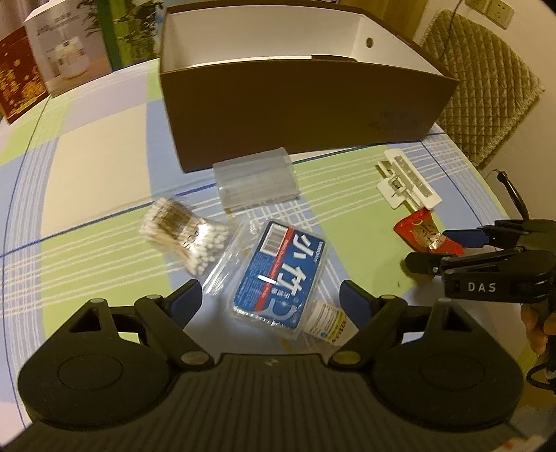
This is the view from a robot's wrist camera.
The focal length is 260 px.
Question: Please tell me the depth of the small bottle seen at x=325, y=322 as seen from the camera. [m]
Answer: ~0.172 meters

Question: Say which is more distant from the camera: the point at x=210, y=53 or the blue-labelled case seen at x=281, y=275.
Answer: the point at x=210, y=53

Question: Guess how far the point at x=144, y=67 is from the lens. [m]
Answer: ~0.363 meters

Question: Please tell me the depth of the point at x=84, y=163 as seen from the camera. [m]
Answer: ~0.252 meters

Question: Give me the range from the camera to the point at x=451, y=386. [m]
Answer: ~0.040 meters

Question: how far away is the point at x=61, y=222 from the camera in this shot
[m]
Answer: ~0.214 meters

